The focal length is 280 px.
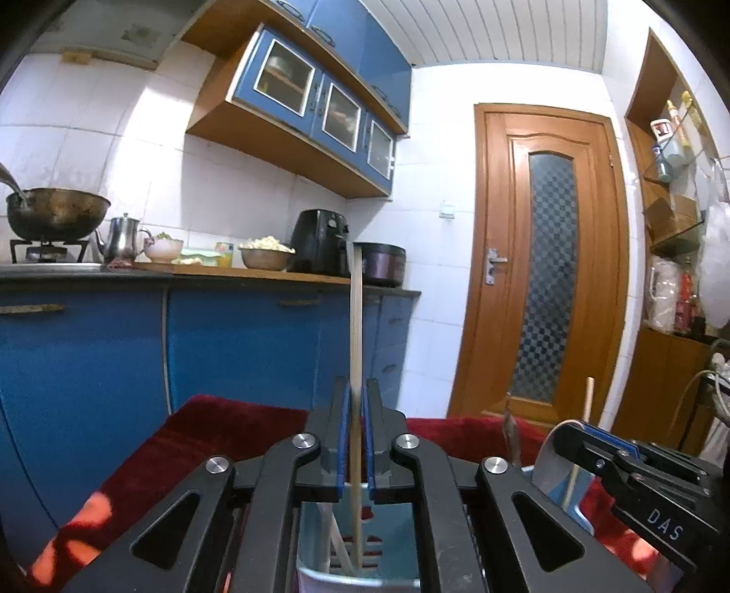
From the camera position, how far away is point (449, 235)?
54.91 inches

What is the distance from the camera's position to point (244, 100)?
2.088 feet

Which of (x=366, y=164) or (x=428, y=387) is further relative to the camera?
(x=428, y=387)

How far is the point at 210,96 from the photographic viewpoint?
664 millimetres

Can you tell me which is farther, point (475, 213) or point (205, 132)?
point (475, 213)

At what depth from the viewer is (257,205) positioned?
3.729 feet

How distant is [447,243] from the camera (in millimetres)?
1399

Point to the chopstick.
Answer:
(356,365)

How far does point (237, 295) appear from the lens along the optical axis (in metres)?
0.57

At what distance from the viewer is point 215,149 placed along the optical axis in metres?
0.89

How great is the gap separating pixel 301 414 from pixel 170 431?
0.20 meters

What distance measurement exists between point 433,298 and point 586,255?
866 millimetres

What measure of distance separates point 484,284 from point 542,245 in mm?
374

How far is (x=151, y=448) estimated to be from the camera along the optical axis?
0.750 feet

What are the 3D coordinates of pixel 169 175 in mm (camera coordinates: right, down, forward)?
(-681, -492, 754)

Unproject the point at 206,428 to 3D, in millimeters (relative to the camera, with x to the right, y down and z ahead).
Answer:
(-200, 152, 309)

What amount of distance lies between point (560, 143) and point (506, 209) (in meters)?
0.55

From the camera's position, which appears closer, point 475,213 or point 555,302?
point 555,302
